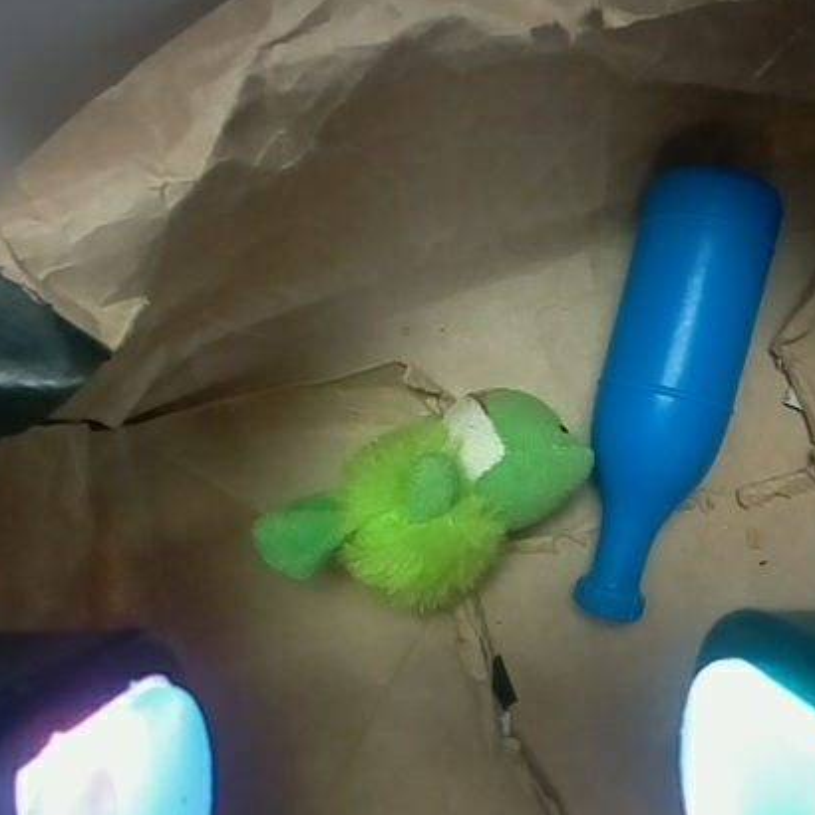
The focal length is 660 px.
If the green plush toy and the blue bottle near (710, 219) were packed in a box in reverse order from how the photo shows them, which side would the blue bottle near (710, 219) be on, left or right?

left

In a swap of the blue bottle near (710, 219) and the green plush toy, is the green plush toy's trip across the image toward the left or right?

right

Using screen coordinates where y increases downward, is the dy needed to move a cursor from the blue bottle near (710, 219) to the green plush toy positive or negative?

positive

